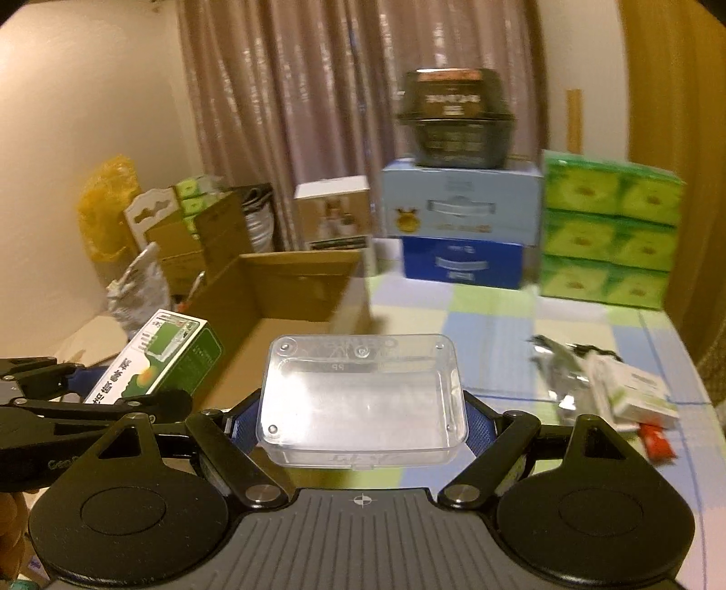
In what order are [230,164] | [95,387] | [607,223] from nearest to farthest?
[95,387] < [607,223] < [230,164]

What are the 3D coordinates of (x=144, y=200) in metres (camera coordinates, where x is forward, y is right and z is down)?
(1.237, -0.977, -0.508)

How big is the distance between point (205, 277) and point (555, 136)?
1.490m

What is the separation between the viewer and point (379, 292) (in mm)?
632

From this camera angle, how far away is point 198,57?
1348 mm

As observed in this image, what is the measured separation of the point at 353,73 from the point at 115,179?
1.170m

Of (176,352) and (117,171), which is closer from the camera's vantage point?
(176,352)

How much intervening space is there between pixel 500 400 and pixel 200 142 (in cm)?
200.4

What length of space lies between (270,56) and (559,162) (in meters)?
1.530

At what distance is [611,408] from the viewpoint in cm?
30.3

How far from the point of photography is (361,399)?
122 millimetres

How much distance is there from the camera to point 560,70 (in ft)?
2.701

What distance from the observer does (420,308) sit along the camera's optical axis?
57.6 cm

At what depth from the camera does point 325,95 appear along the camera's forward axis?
135.9 cm

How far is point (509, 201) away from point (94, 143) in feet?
5.837

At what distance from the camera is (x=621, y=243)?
43.9 centimetres

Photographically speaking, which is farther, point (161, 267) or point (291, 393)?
point (161, 267)

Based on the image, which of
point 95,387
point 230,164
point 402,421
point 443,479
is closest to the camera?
point 402,421

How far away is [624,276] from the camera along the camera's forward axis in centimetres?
46.4

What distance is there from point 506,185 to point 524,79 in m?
1.050

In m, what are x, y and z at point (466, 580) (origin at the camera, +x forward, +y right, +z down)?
(0.036, 0.015, 0.038)

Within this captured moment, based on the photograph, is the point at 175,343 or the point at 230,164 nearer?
the point at 175,343

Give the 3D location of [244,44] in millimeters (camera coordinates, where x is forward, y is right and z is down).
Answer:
(1240, -598, -1369)
